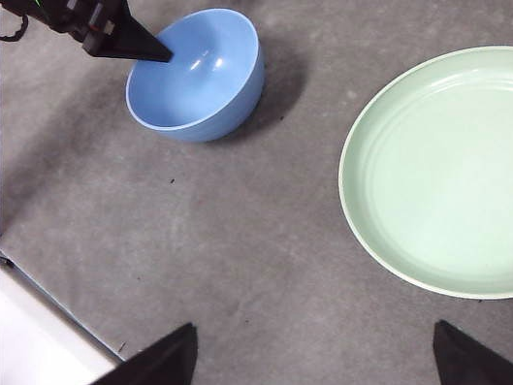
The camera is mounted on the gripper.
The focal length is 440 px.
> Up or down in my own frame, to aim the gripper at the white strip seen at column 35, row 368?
Down
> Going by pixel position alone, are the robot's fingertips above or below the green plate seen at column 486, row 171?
Below
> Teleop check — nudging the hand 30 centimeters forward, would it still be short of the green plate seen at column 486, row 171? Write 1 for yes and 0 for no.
0
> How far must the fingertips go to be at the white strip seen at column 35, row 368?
37.6 centimeters
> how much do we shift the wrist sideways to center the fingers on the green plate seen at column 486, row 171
Right: 12.8 centimeters
